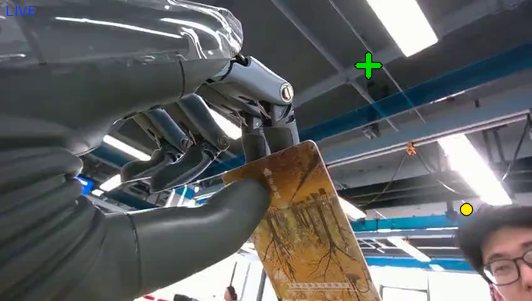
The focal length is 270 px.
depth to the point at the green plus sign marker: 6 feet
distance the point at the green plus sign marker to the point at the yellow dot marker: 8 feet
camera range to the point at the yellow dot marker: 11 feet
